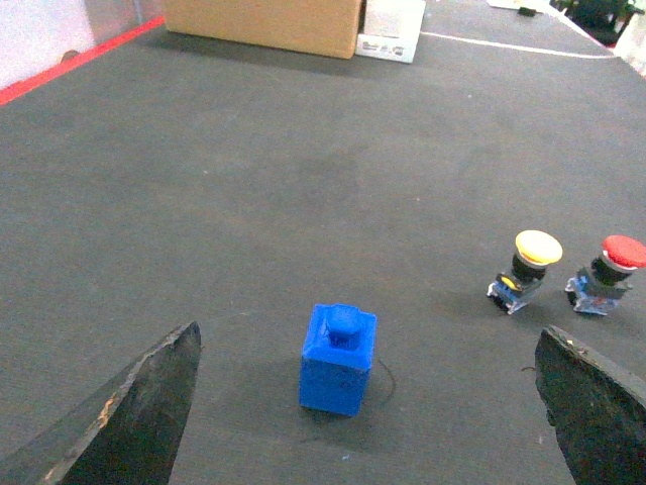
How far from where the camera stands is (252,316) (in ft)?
1.215

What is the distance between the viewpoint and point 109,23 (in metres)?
0.918

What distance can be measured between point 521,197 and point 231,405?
0.473 meters

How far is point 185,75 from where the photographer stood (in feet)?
2.611

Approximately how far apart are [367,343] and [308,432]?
0.086m

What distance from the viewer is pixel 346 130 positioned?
676mm

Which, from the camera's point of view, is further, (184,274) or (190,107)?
(190,107)

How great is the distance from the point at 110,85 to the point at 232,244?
507 millimetres

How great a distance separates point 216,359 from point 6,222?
0.299 metres

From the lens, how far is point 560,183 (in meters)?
0.614

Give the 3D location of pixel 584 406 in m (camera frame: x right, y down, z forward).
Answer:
(0.052, 0.032, 0.083)

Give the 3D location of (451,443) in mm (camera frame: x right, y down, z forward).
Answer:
(88, 141, 300)

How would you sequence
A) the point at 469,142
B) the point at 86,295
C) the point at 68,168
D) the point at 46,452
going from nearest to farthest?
the point at 46,452, the point at 86,295, the point at 68,168, the point at 469,142

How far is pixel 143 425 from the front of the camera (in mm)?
76

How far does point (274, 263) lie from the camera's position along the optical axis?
424mm

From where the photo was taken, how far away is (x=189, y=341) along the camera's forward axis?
0.095m

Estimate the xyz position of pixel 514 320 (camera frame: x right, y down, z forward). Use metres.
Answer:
(0.175, 0.065, 0.392)

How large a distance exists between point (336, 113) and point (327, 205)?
0.945ft

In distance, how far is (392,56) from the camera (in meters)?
0.970

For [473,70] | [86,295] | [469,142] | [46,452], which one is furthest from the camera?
[473,70]

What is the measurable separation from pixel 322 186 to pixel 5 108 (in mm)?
520

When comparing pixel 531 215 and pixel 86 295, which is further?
pixel 531 215

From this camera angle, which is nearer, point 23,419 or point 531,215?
point 23,419
